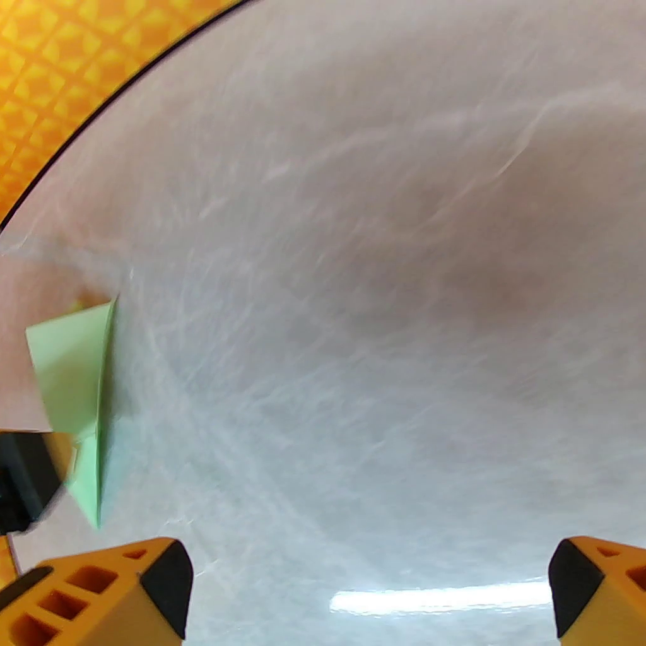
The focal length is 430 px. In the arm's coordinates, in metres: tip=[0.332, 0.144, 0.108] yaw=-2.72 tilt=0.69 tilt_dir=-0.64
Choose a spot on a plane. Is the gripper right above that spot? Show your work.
Plane: at (75, 392)
Spot straight below the gripper: (453, 476)
Error right in the picture ≈ -0.326 m
Error up in the picture ≈ 0.036 m
Picture right, in the arm's axes = (cos(yaw), sin(yaw)) = (cos(-2.72), sin(-2.72)) = (-0.912, -0.409)
Picture up, in the arm's axes = (-sin(yaw), cos(yaw)) = (0.409, -0.912)
Move = error right * picture right + error up * picture up = -0.326 * (-0.912, -0.409) + 0.036 * (0.409, -0.912) = (0.312, 0.101) m
Goal = tip + move = (0.332, 0.144) + (0.312, 0.101) = (0.644, 0.245) m
Length of the move = sqrt(0.312^2 + 0.101^2) = 0.328 m
Lined up (within 0.02 m)? 0.328 >= 0.02, so no
